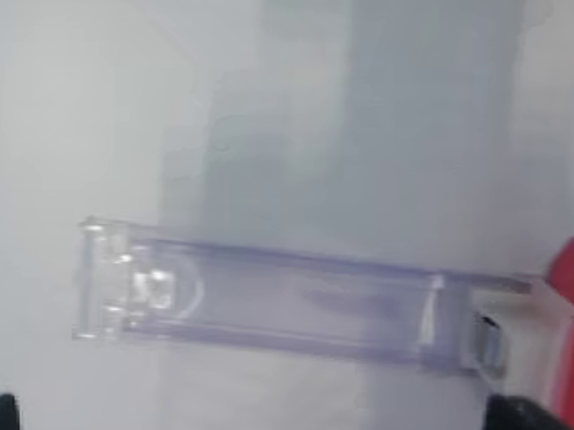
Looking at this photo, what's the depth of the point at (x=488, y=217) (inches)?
Roughly 11.2 inches.
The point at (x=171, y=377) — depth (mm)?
Roughly 290 millimeters.
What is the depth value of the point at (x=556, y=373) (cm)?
Roughly 24.5 centimeters.
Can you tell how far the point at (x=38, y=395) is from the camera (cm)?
Roughly 28.8 centimeters.
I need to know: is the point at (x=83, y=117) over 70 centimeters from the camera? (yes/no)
No.
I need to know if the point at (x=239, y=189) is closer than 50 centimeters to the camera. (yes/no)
Yes.
